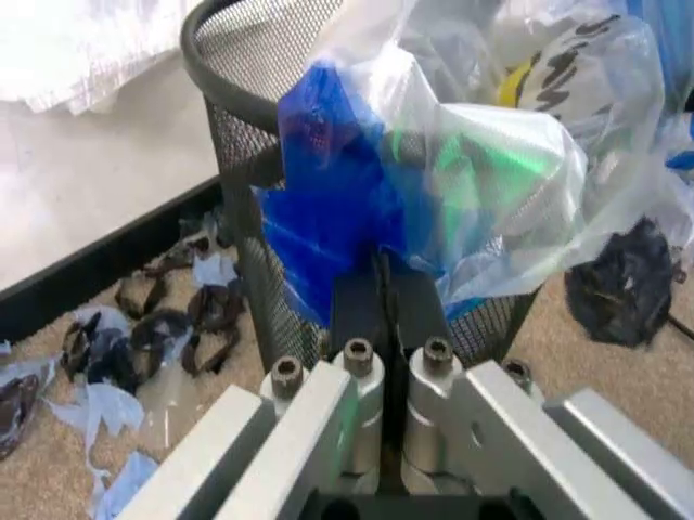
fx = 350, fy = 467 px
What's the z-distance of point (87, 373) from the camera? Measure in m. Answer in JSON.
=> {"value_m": 0.337}
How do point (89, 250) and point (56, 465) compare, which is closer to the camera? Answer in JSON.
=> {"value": "point (56, 465)"}
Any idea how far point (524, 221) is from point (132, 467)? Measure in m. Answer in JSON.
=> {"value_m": 0.350}
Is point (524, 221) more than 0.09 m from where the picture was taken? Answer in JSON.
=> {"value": true}
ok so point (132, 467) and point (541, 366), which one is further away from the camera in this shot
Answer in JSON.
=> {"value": "point (541, 366)"}
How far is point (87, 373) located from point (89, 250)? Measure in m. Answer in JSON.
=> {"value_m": 0.127}
